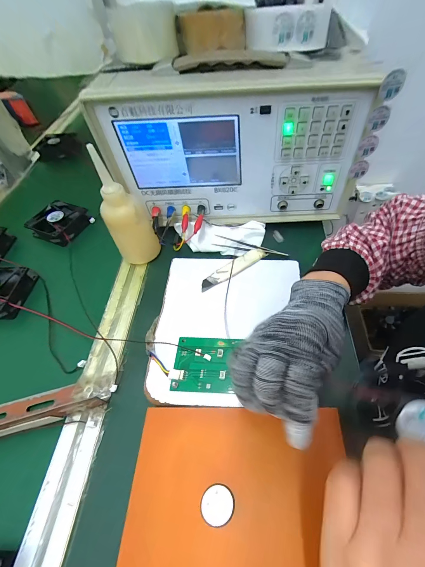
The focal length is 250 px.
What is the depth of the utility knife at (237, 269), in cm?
36.6
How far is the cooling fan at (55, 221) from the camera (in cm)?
45.4
